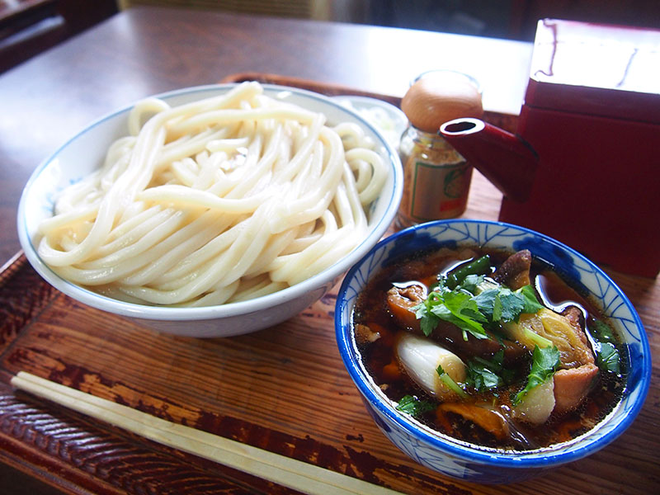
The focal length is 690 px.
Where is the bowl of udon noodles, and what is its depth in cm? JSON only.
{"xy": [212, 207], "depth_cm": 34.1}
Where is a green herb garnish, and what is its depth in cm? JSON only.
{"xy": [474, 307], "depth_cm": 30.4}
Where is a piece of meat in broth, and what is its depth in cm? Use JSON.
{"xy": [573, 386], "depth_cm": 28.8}
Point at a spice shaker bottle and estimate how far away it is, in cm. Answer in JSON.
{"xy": [432, 151], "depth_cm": 39.3}
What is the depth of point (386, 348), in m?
0.317
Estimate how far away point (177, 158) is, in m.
0.386
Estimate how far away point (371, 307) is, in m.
0.332
